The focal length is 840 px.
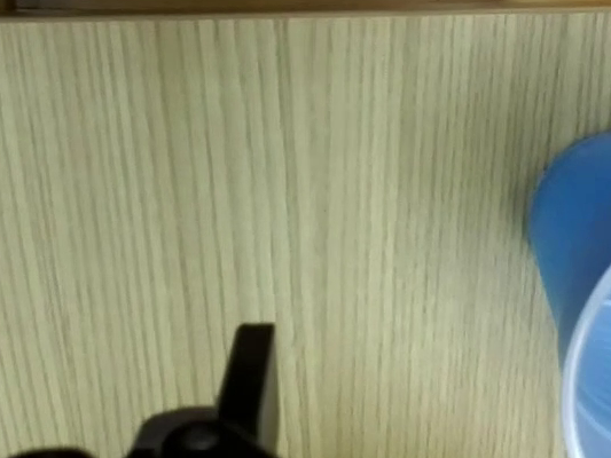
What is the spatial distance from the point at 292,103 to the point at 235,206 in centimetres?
3.9

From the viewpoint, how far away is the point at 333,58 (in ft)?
0.870

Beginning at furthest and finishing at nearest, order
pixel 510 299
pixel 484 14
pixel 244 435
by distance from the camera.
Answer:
pixel 510 299 > pixel 484 14 > pixel 244 435

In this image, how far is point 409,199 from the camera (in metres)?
0.279

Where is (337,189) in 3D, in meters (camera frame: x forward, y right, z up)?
(0.278, 0.011, 0.013)

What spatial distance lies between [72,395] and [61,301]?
3.6 centimetres

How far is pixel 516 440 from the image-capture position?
30.5 cm

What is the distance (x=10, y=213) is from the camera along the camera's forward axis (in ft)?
0.921

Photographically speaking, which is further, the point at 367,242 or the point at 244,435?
the point at 367,242

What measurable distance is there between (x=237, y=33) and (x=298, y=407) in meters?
0.131

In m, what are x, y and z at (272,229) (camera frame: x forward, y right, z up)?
(0.282, -0.011, 0.000)

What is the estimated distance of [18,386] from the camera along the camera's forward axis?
0.979ft

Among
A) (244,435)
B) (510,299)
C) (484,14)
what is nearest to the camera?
(244,435)

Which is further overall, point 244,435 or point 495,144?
point 495,144

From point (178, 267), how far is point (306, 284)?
4.4 cm

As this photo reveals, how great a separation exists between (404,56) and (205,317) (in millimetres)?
110

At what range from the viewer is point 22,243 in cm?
28.4

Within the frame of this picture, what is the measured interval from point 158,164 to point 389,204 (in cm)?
7.6

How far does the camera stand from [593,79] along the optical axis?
26.8 centimetres

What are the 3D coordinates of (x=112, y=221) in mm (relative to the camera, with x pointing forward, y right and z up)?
(281, -63, 2)

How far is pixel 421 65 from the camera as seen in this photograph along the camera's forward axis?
0.266m

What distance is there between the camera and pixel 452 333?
294 millimetres

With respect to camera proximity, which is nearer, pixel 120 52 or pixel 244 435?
pixel 244 435
